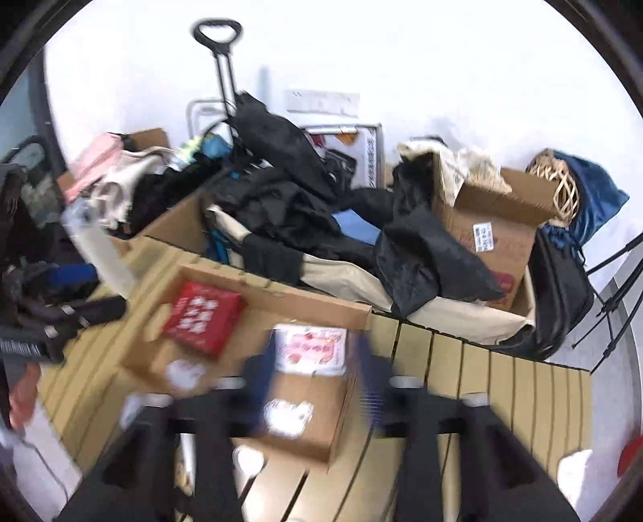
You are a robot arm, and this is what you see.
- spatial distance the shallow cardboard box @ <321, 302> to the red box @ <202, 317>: 0.18 m
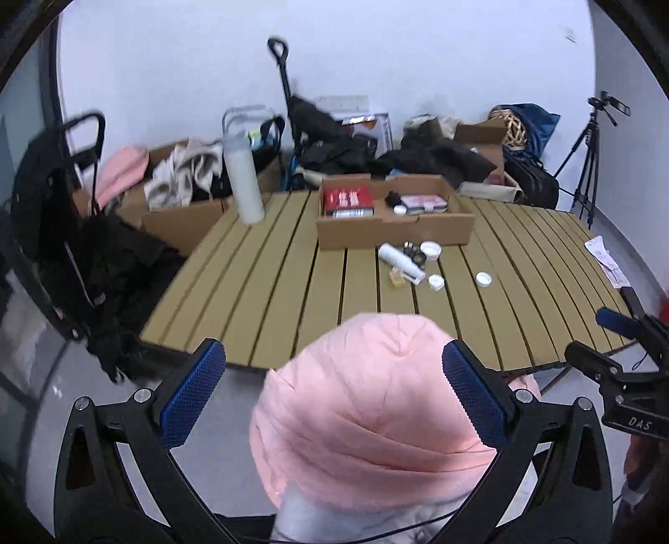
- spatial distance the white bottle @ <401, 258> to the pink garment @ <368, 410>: 0.27 m
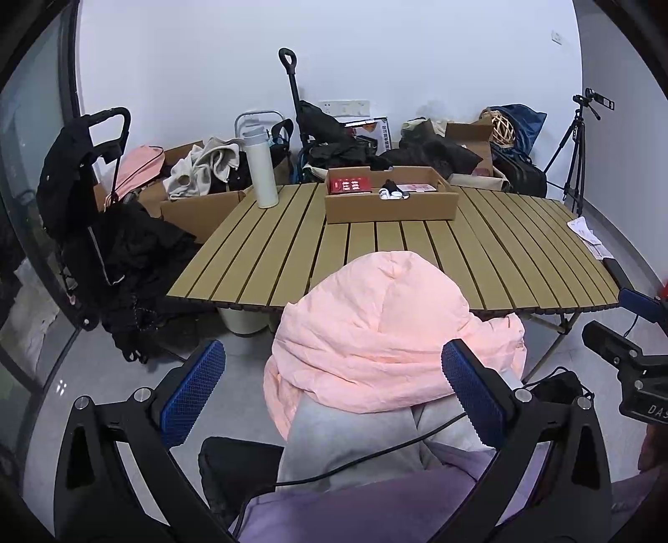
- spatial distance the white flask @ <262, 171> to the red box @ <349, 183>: 0.24 m
